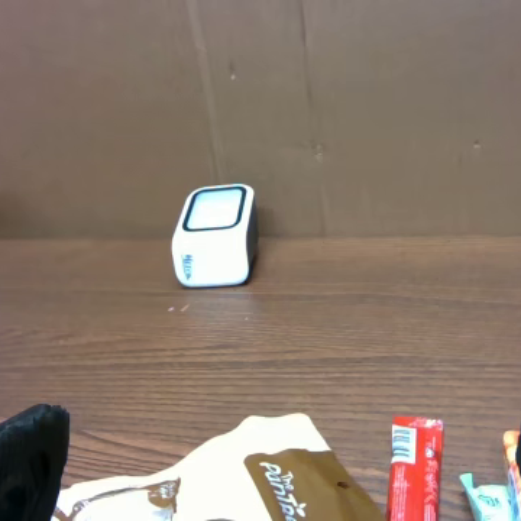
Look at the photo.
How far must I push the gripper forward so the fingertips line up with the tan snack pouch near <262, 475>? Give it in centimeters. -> The forward distance from the fingertips along the approach axis to the tan snack pouch near <262, 475> is 12.4 cm.
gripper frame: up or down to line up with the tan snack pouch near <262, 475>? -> In the tool frame, the vertical direction toward the tan snack pouch near <262, 475> is down.
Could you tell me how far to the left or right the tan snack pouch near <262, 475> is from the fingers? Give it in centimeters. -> The sideways correction needed to align the end effector with the tan snack pouch near <262, 475> is 2.0 cm to the left.
